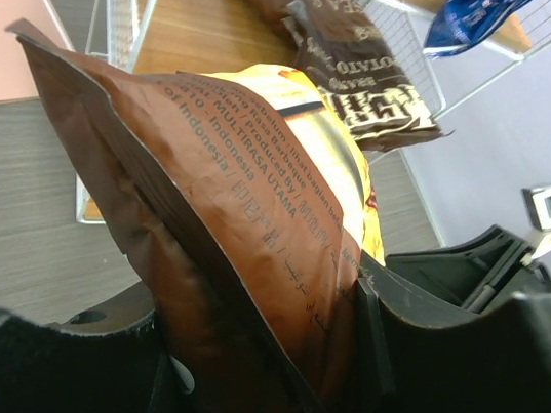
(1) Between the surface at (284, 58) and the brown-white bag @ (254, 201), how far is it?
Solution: ~361 millimeters
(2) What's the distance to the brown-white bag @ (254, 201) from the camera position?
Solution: ~77 millimeters
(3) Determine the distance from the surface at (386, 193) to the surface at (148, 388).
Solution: ~775 millimeters
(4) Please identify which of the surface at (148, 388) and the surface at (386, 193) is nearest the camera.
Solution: the surface at (148, 388)
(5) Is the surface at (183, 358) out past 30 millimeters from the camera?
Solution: yes
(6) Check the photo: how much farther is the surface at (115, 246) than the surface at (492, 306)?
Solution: ~159 millimeters
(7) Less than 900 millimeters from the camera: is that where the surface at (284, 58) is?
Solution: yes
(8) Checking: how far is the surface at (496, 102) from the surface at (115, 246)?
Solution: ~726 millimeters
